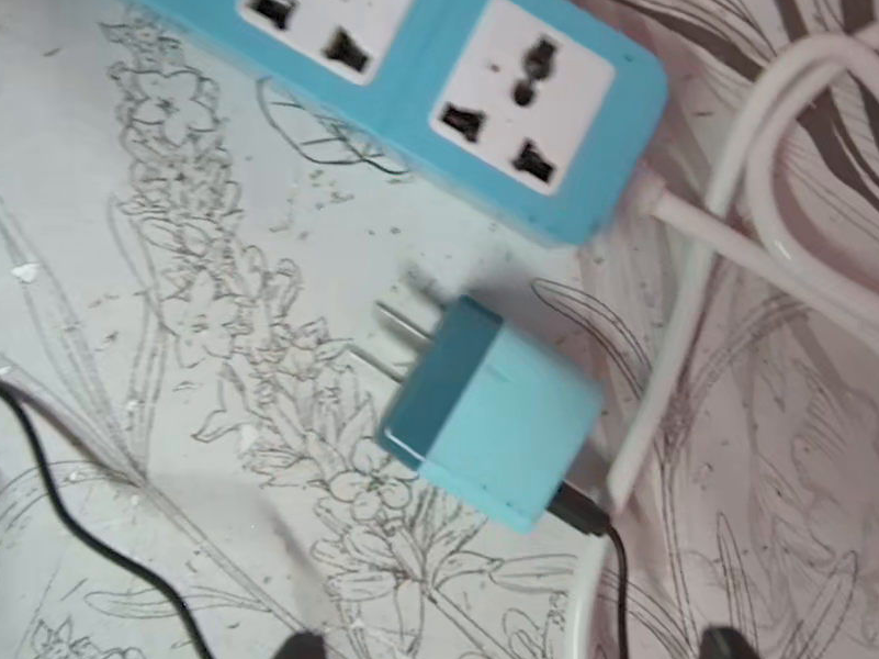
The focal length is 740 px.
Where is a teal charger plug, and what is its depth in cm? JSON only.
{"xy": [491, 416], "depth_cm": 17.8}
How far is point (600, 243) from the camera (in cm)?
20.9
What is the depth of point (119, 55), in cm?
19.4
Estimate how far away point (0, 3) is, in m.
0.191
